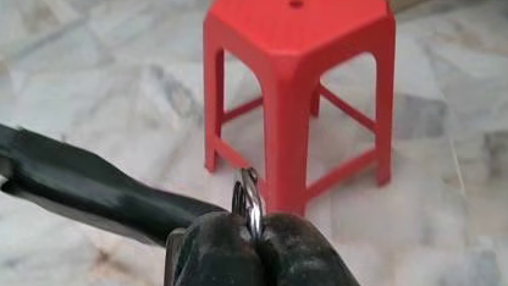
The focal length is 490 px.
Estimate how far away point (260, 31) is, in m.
0.811
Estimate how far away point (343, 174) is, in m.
0.989
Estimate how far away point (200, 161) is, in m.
1.197
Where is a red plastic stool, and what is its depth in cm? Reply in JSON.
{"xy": [303, 20], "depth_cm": 82.5}
